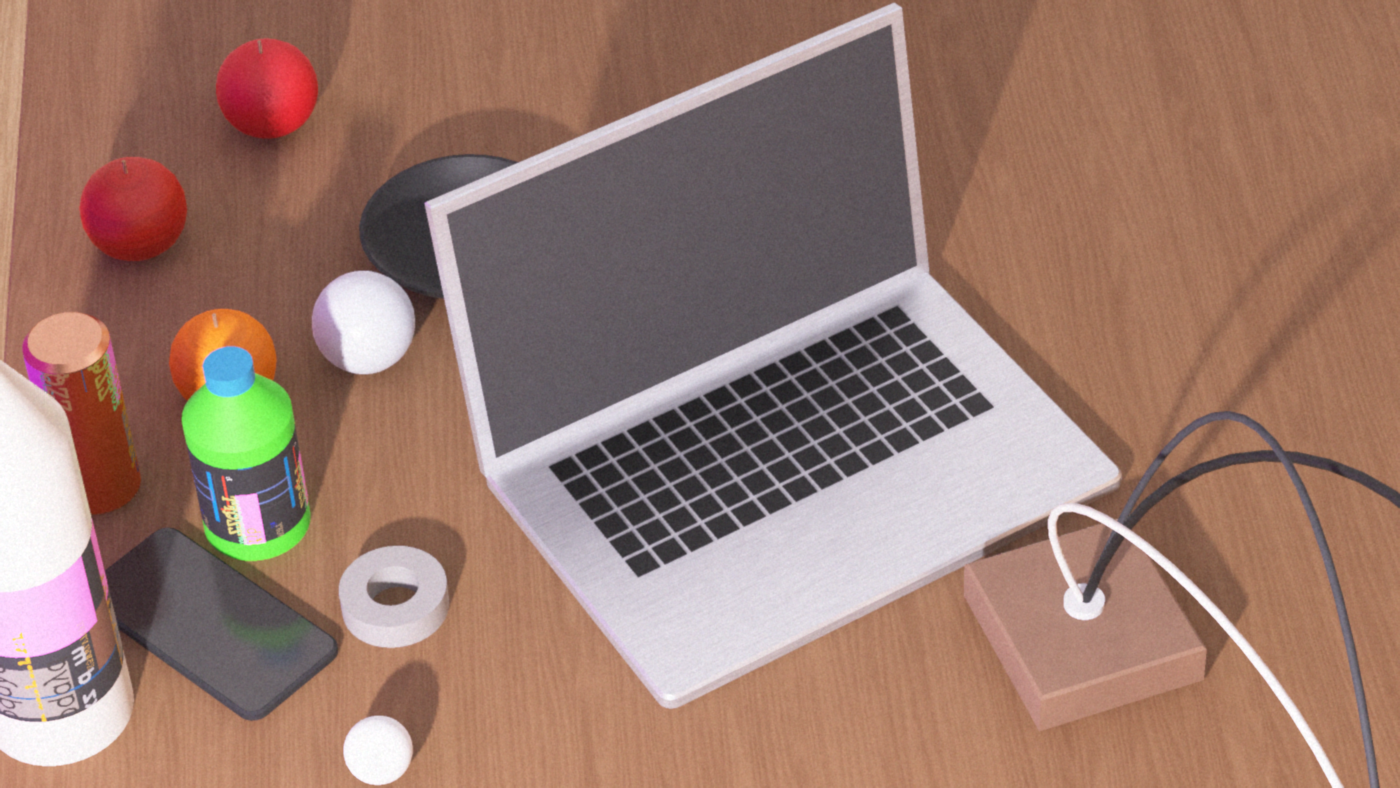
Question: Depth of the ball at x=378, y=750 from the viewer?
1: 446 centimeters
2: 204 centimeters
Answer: 2

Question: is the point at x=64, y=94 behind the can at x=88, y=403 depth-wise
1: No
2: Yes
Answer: 2

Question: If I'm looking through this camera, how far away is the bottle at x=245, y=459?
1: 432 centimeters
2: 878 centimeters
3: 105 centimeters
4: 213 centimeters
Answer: 4

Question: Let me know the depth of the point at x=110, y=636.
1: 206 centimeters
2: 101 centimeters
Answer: 1

